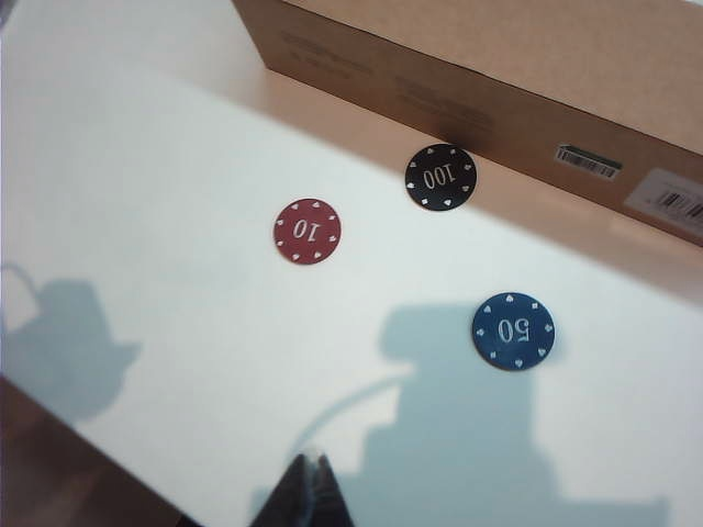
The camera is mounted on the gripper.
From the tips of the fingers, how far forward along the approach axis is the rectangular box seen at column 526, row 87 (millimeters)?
About 152 mm along the axis.
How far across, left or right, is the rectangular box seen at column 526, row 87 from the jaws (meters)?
Estimate: 0.075 m to the right.
